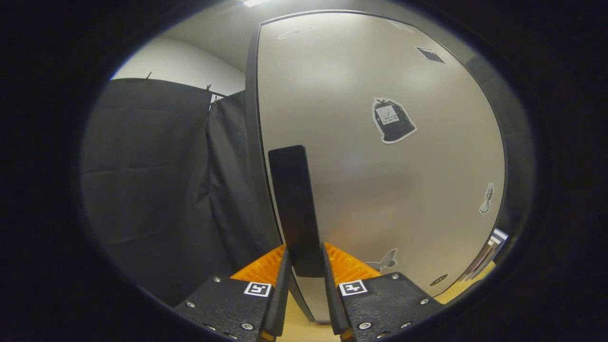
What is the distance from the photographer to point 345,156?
14.5 cm

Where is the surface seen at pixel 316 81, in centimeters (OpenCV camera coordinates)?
(0.9, -12.1, 14.1)

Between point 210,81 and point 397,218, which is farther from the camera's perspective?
point 210,81

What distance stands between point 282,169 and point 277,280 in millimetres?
89

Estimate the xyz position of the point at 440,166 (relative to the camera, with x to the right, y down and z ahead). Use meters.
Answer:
(0.141, -0.013, 0.122)

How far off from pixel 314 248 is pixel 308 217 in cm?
3.4

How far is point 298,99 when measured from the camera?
0.15m

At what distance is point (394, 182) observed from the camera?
0.450 ft

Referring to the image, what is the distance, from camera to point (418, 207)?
0.438ft

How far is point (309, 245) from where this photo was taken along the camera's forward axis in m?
0.12

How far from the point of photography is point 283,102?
0.15 metres

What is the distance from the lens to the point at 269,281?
0.07 m

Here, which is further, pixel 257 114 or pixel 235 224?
pixel 235 224

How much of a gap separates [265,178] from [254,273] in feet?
0.38

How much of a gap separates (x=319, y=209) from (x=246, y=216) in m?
0.67

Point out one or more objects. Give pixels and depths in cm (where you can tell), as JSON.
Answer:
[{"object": "pale wall", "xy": [180, 64]}, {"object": "door", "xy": [380, 156], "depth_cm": 13.7}, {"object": "handle", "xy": [295, 209], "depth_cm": 11.5}]

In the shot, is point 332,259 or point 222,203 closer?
point 332,259

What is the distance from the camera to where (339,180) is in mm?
149
